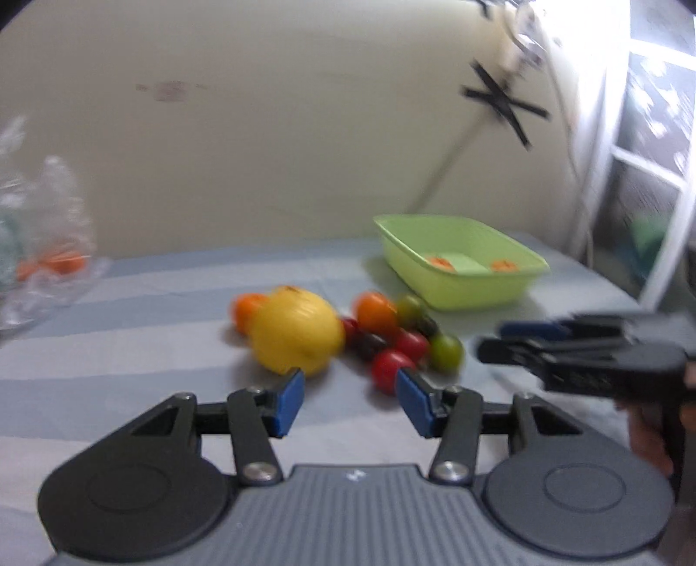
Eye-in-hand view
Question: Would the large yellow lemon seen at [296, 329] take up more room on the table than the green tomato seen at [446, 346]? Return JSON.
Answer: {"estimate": "yes"}

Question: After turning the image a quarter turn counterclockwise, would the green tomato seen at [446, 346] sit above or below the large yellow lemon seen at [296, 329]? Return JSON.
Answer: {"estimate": "above"}

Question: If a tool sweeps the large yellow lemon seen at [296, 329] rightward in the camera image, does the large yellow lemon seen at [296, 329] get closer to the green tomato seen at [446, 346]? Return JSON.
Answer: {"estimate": "yes"}

